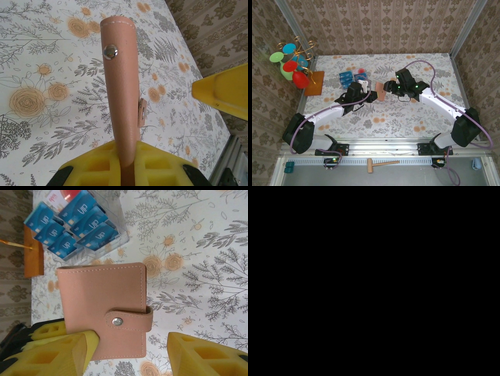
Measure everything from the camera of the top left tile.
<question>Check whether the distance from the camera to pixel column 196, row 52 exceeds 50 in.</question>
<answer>no</answer>
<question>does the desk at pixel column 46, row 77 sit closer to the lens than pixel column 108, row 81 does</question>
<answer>no</answer>
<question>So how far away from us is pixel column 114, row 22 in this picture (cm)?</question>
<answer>6.6 cm</answer>
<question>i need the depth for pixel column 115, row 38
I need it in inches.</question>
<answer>2.6 in</answer>
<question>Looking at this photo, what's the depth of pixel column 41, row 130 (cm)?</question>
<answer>19.5 cm</answer>
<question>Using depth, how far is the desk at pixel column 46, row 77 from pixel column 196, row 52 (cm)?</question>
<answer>62.1 cm</answer>
